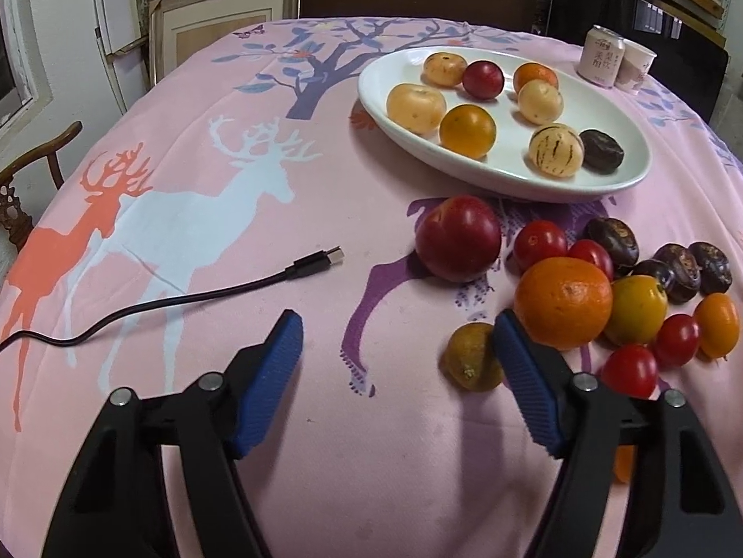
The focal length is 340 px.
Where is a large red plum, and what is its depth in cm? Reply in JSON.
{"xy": [458, 238], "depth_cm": 14.5}
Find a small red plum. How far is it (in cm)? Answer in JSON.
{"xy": [484, 79], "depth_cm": 27.4}
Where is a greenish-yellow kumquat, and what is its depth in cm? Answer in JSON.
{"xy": [470, 358], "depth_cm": 12.0}
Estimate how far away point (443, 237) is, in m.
0.148
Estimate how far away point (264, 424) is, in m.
0.074
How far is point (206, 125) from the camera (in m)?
0.243
